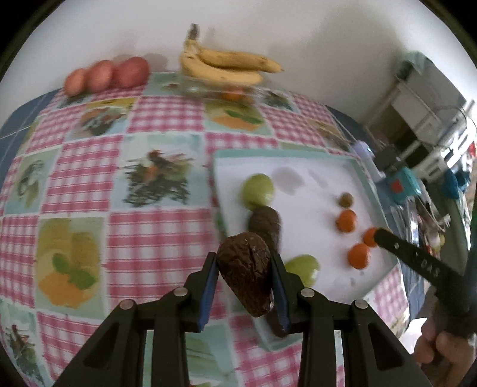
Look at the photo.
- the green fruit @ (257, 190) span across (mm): 40
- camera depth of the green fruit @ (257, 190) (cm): 20.1
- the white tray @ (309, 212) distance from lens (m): 0.253
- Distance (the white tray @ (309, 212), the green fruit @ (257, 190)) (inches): 3.9
